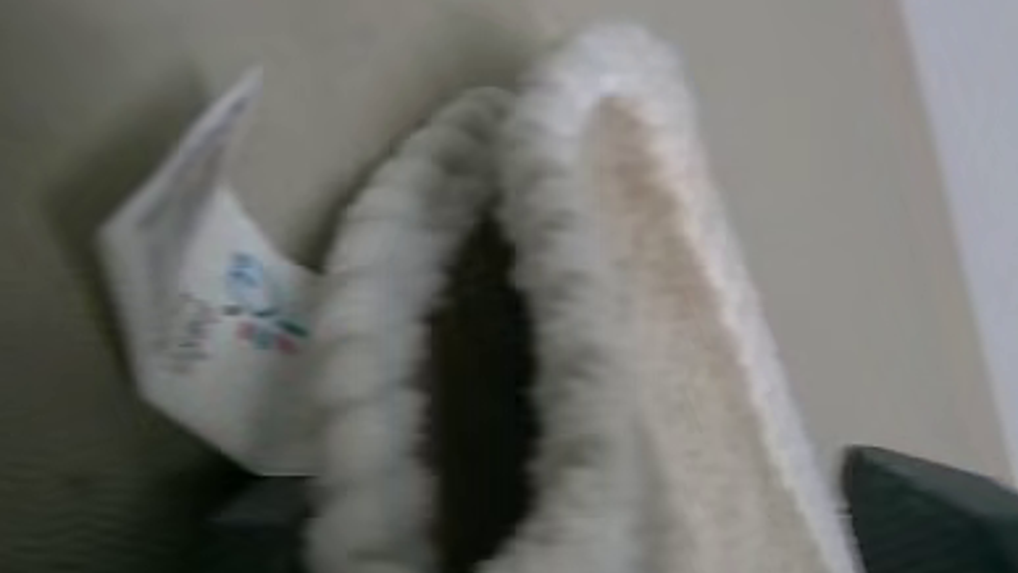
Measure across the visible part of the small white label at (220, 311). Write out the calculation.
True span ≈ 2.7 cm
Endpoints: (176, 147), (264, 474)
Span in pixels = √((264 - 176)² + (474 - 147)²) = 339 px
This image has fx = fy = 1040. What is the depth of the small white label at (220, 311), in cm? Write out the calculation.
Depth = focal length · true span / span in pixels = 1040 · 2.7 / 339 = 8.3 cm
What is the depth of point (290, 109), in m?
0.097
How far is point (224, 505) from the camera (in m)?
0.083
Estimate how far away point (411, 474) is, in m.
0.082
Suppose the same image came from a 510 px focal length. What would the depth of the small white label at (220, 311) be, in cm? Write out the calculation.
Depth = focal length · true span / span in pixels = 510 · 2.7 / 339 = 4.1 cm
